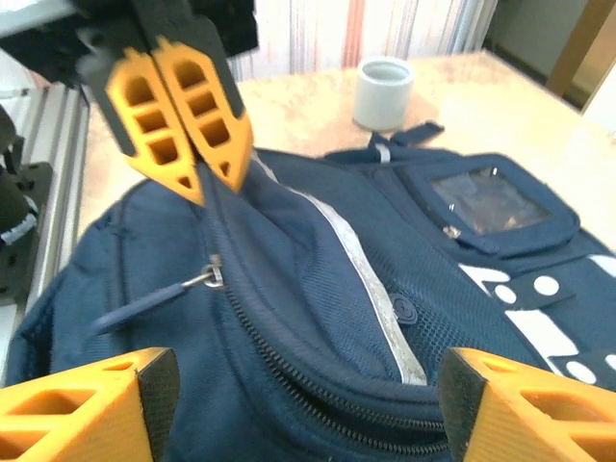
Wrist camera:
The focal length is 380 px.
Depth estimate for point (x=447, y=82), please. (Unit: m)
0.638 m

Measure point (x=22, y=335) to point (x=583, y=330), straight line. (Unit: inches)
14.0 in

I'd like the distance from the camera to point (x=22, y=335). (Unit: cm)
22.1 cm

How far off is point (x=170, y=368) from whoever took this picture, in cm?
9.2 cm

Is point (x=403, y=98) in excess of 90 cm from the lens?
Nope

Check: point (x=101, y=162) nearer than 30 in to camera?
Yep

